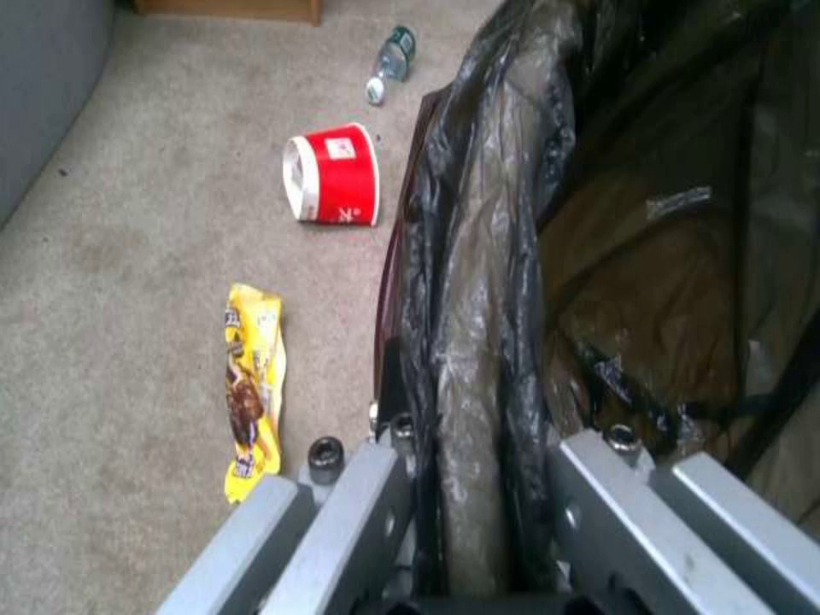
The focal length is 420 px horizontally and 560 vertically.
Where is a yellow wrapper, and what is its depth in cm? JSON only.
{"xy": [254, 377], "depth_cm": 46.2}
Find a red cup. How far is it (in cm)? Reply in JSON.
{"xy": [329, 165], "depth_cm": 56.8}
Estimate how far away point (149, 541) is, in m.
0.39
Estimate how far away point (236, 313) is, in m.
0.48
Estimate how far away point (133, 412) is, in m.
0.45
